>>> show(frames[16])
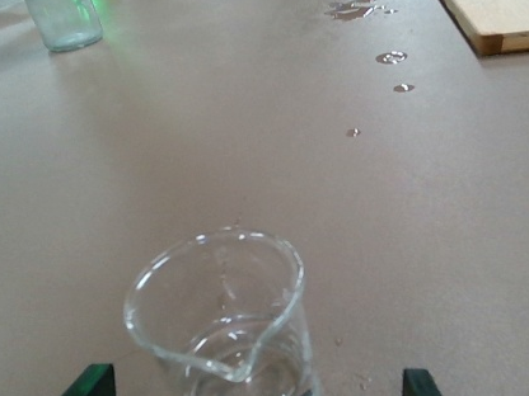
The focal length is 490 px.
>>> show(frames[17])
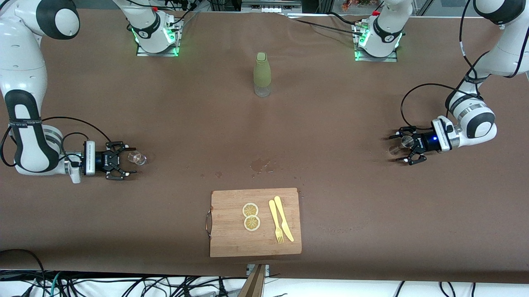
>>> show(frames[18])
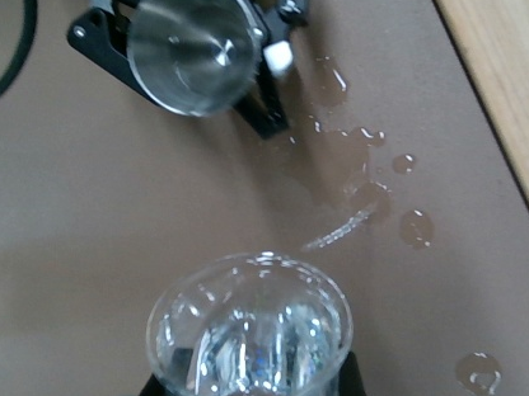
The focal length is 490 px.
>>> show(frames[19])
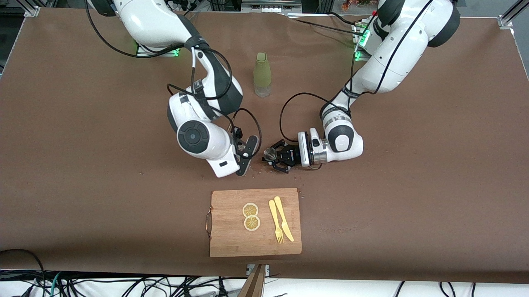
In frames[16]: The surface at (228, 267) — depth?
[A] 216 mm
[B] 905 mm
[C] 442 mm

[A] 216 mm

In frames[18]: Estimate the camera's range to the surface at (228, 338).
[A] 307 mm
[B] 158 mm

[B] 158 mm

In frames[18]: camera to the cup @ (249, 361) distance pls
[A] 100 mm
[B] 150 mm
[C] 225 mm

[B] 150 mm

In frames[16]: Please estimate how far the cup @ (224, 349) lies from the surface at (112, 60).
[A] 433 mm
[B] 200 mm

[A] 433 mm

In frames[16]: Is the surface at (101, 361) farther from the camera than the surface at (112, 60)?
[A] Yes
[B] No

[B] No

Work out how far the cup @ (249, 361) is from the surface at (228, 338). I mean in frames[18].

12 mm

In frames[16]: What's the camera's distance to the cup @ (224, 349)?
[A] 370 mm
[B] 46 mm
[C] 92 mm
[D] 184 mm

[D] 184 mm

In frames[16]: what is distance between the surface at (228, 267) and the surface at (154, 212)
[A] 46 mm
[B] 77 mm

[B] 77 mm

